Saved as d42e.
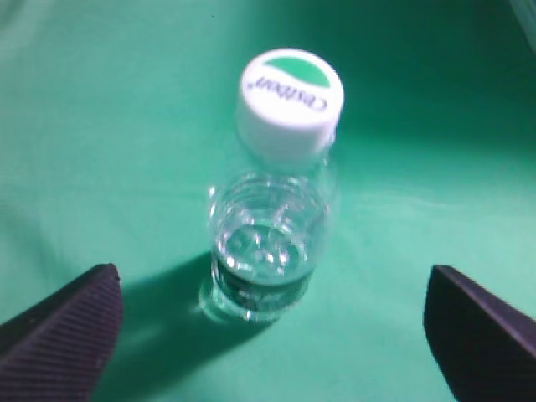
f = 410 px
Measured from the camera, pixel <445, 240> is 30.2 centimetres away.
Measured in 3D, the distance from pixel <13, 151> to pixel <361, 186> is 26.9 centimetres.
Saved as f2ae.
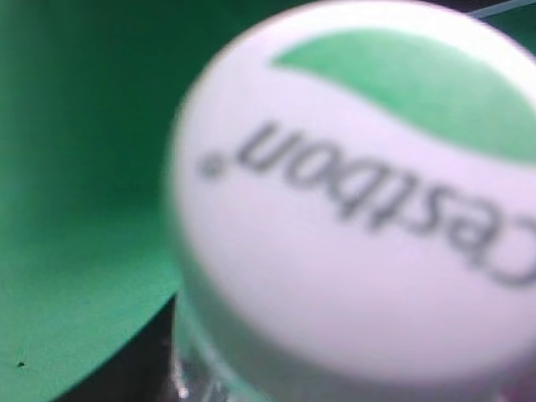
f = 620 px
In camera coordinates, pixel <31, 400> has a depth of 38.6 centimetres.
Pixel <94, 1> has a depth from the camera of 58.0 centimetres.
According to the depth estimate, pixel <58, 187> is 46.8 centimetres from the camera.
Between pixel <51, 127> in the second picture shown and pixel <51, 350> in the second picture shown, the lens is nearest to pixel <51, 350> in the second picture shown.
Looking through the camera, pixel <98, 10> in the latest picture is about 57.3 centimetres away.
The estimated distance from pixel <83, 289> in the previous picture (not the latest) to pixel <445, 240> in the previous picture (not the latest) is 26.8 centimetres.
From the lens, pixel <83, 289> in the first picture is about 9.8 centimetres away.
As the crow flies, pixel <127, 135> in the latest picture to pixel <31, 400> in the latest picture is 19.6 centimetres.
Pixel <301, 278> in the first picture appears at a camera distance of 19.9 centimetres.
